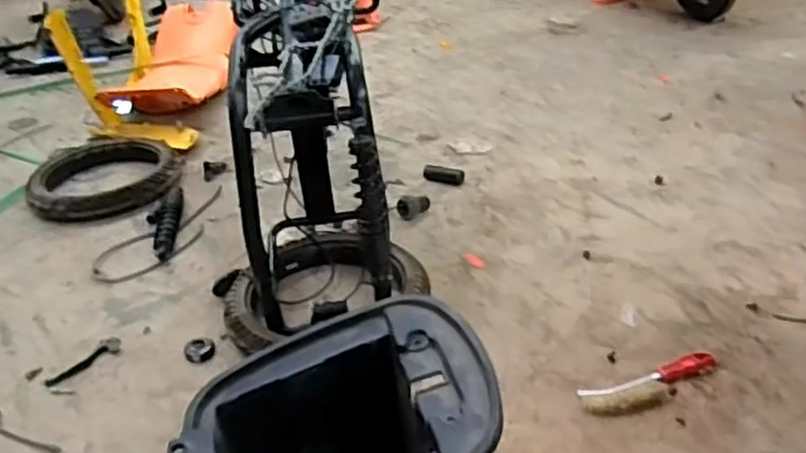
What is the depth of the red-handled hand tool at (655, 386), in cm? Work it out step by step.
Edges: (583, 407), (718, 363)
Real span parallel to the image plane: about 21.7 cm
Apparent span = sqrt((718 - 583)^2 + (407 - 363)^2) = 142 px
Focal length: about 710 px
Depth = focal length * real span / apparent span = 710 * 21.7 / 142 = 108.5 cm
